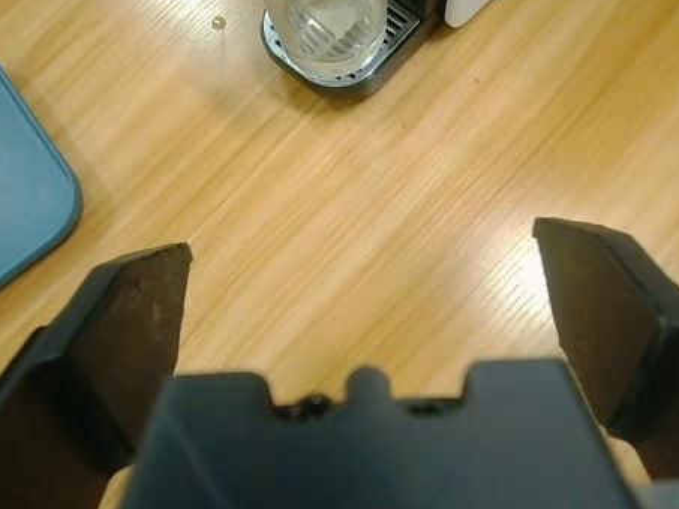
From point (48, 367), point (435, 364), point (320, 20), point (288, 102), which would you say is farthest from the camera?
point (288, 102)

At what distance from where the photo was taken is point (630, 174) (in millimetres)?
266

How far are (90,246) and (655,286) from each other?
0.298 metres

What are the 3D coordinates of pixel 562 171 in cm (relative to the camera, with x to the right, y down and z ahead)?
(13.7, -5.1, 27.0)

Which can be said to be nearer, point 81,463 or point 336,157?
point 81,463

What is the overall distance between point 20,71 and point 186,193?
157mm

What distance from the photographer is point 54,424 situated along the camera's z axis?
75 millimetres

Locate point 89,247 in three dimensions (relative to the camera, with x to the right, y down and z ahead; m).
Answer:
(-0.156, -0.004, 0.285)

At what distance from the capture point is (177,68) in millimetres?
312

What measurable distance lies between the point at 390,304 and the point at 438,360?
42mm

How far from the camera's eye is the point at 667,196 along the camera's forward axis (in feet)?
0.854

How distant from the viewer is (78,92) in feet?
1.030

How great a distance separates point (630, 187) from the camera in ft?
0.865

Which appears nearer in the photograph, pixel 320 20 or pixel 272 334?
pixel 320 20

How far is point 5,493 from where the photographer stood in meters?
0.064

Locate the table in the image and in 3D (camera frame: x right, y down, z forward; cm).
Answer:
(363,232), at (1.5, -1.3, 27.2)

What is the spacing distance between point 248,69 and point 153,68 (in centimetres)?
6.5

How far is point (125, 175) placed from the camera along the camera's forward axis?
0.296m
